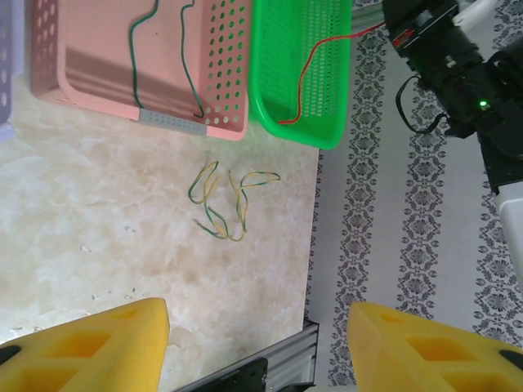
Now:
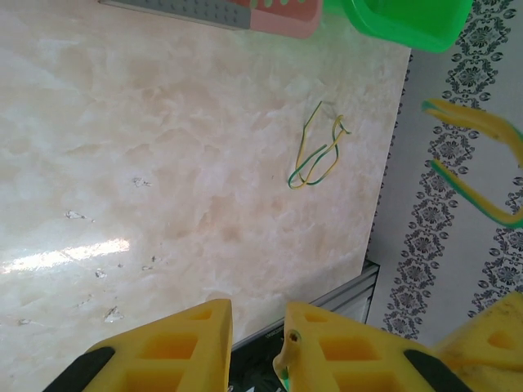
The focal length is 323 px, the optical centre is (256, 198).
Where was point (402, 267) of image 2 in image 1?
[337, 322]
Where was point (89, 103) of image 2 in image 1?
[104, 175]
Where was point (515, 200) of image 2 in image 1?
[405, 254]
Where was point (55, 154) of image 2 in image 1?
[80, 206]
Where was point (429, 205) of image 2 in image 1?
[349, 265]
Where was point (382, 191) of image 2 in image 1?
[312, 258]
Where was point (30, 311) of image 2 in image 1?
[44, 320]
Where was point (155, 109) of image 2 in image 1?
[143, 182]
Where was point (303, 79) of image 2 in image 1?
[241, 167]
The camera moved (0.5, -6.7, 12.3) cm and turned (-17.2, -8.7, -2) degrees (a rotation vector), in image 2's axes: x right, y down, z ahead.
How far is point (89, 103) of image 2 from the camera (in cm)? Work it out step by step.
Same point in image 1: (104, 175)
Lens distortion: small
With the camera's turn undone = (104, 175) rotated by (17.2, 8.7, 2) degrees = (155, 72)
Disparity in x = 155 - 89 = 66 px
Pixels from centre = 155 - 256 = -101 px
Depth = (focal length · move right - pixels from centre · move ahead) / disparity = (323 · 0.5 - (-101) · 12.3) / 66 = (161.5 - (-1242.3)) / 66 = 1403.8 / 66 = 21.3 cm
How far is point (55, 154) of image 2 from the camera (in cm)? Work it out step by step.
Same point in image 1: (80, 206)
Lens distortion: small
With the camera's turn undone = (80, 206) rotated by (17.2, 8.7, 2) degrees = (135, 104)
Disparity in x = 135 - 55 = 80 px
Pixels from centre = 135 - 256 = -121 px
Depth = (focal length · move right - pixels from centre · move ahead) / disparity = (323 · 0.5 - (-121) · 12.3) / 80 = (161.5 - (-1488.3)) / 80 = 1649.8 / 80 = 20.6 cm
